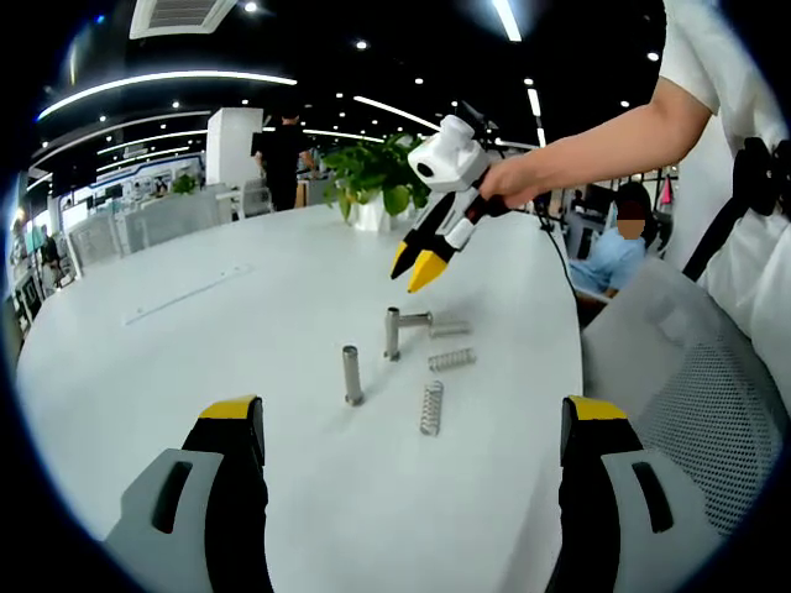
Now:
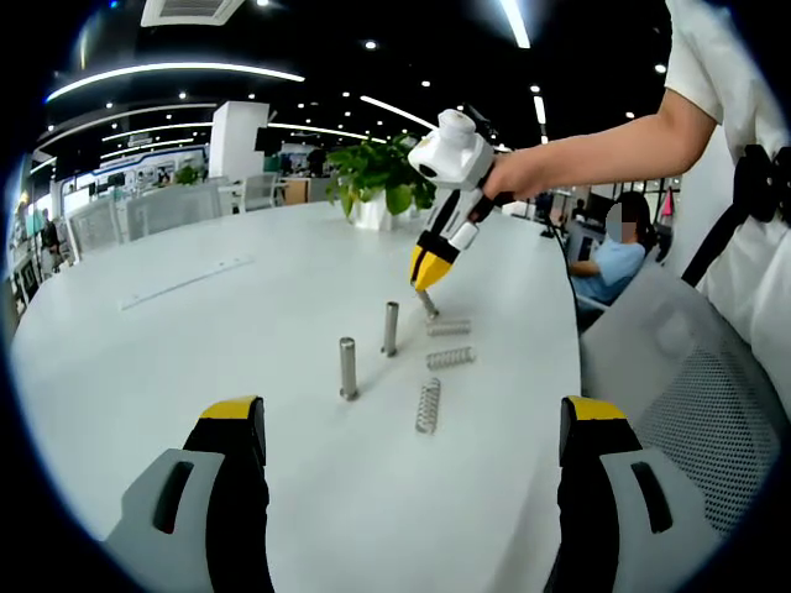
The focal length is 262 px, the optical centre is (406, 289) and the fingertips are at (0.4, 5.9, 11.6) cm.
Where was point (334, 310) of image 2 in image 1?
[334, 314]
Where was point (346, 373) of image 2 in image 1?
[350, 380]
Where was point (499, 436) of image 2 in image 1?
[502, 436]
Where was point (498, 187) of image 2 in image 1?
[493, 188]
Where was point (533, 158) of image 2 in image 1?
[528, 161]
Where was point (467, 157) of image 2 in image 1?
[464, 158]
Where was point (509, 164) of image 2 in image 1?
[505, 167]
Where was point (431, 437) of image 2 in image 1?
[435, 439]
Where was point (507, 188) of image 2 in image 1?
[502, 190]
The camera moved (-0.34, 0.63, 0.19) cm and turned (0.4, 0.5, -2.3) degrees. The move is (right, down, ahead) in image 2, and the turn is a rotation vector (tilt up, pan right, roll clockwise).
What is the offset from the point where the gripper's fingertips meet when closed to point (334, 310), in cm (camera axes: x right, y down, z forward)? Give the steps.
Same point in image 1: (334, 314)
Lens distortion: small
With the camera's turn undone = (334, 314) rotated by (-0.4, -0.5, 2.3) degrees = (331, 313)
Parallax in x = 331 - 334 = -3 px, too small to triangulate
Depth: about 32.9 cm
Right of the camera: about -9.3 cm
Down from the camera: about 2.7 cm
From the fingertips = (right, down, depth) - fingertips = (-9.3, 2.7, 32.9) - (0.4, 5.9, 11.6) = (-9.7, -3.2, 21.3) cm
If I closed now, would that point be between the fingertips? no
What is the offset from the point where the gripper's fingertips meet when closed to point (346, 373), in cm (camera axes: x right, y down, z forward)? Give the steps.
Same point in image 1: (350, 380)
Lens distortion: small
With the camera's turn undone = (350, 380) rotated by (-0.4, -0.5, 2.3) degrees = (344, 380)
Parallax in y = 380 - 373 = 7 px, too small to triangulate
Depth: about 19.0 cm
Right of the camera: about -4.6 cm
Down from the camera: about 6.5 cm
From the fingertips = (right, down, depth) - fingertips = (-4.6, 6.5, 19.0) - (0.4, 5.9, 11.6) = (-5.0, 0.6, 7.4) cm
If I closed now, would that point be between the fingertips? no
